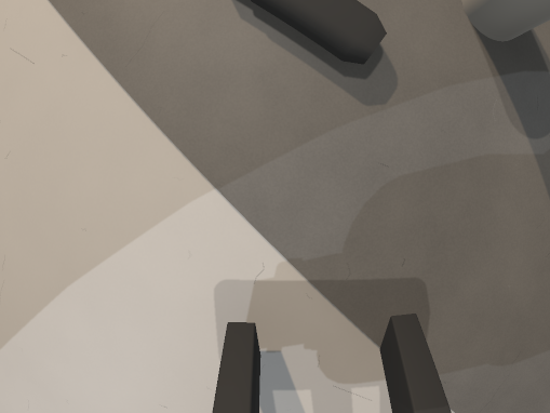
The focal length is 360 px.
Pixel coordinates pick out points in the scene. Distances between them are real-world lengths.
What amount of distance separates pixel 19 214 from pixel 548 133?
0.207 metres

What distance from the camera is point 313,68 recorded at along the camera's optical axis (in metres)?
0.107

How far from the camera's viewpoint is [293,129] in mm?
109

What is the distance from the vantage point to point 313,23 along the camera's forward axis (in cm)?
9.3

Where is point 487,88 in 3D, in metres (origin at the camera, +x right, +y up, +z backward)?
(0.075, 0.041, -0.106)

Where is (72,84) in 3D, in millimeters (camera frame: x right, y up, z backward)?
(-73, 42, -109)

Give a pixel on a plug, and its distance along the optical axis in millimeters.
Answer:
(304,1), 91 millimeters

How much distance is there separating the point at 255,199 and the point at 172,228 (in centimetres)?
3.0

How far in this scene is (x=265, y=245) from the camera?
11.5 cm

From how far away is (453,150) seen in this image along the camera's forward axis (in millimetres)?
109

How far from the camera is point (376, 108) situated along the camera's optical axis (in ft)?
0.353

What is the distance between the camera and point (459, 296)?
0.377 feet

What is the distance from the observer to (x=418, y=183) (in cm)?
11.0

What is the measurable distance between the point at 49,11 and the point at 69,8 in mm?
12

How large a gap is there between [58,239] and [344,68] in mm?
117
